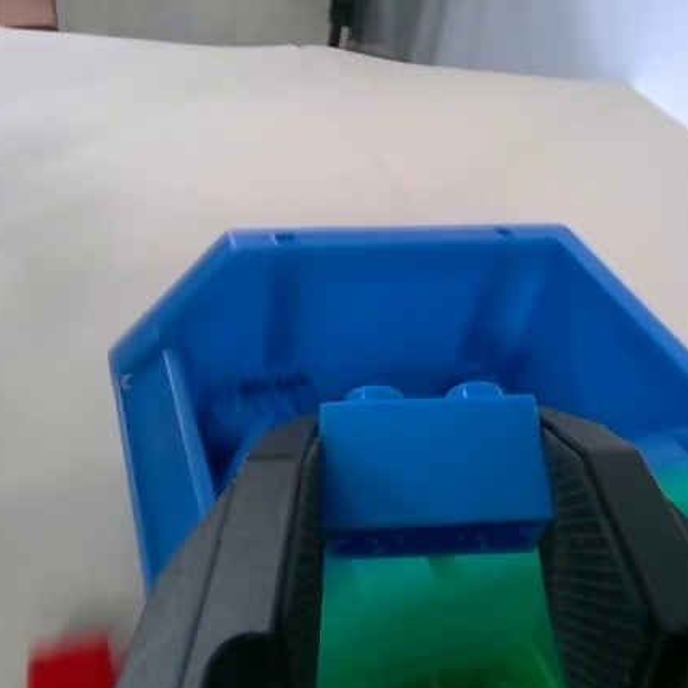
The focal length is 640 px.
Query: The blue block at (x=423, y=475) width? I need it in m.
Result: 0.030
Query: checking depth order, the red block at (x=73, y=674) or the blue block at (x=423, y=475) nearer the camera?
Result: blue block
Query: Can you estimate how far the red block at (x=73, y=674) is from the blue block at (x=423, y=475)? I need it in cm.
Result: 13.1
